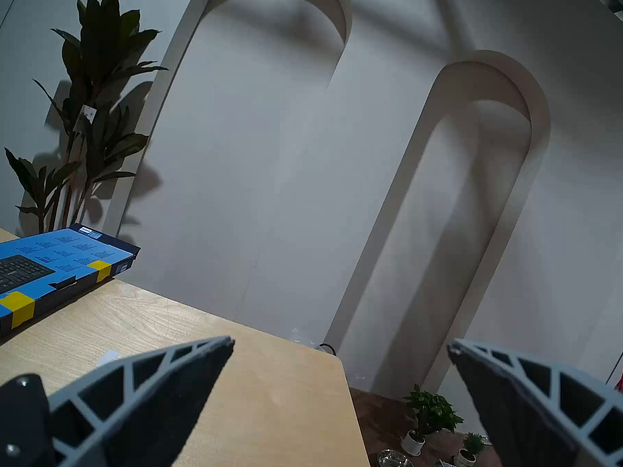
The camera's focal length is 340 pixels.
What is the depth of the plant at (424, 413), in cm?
183.9
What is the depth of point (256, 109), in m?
1.790
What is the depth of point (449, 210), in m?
2.051
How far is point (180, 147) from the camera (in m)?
1.766
